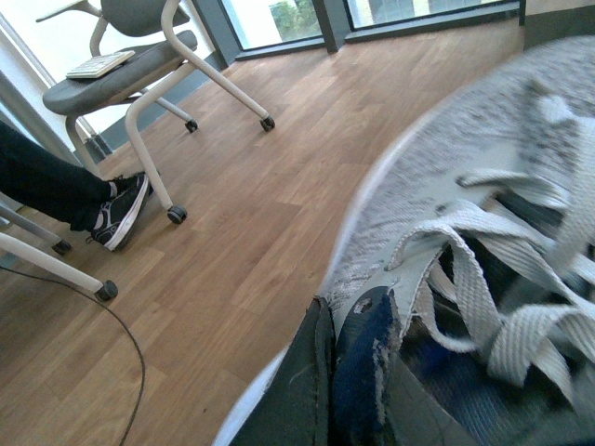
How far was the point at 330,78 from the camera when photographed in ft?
5.360

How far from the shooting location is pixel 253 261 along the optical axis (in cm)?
92.0

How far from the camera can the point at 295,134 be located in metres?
1.357

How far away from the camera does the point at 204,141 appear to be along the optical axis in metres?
1.650

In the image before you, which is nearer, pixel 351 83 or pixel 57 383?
pixel 57 383

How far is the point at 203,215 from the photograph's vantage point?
1.187 m

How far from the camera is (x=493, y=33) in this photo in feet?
4.199

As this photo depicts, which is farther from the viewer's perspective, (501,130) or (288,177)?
(288,177)

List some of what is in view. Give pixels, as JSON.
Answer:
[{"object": "thin cable", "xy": [136, 345]}]

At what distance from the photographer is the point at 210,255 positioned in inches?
39.83

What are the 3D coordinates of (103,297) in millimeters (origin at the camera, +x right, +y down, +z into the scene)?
(-543, 196, 1034)

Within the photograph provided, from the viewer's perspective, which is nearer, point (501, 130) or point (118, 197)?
point (501, 130)

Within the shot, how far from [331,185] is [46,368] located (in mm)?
876

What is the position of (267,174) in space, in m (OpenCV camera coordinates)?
(-0.098, -0.177, 1.222)

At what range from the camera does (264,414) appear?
61mm

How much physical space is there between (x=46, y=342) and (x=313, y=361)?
1.198m

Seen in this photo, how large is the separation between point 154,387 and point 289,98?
50.89 inches

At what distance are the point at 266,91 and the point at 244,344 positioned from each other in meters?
1.399
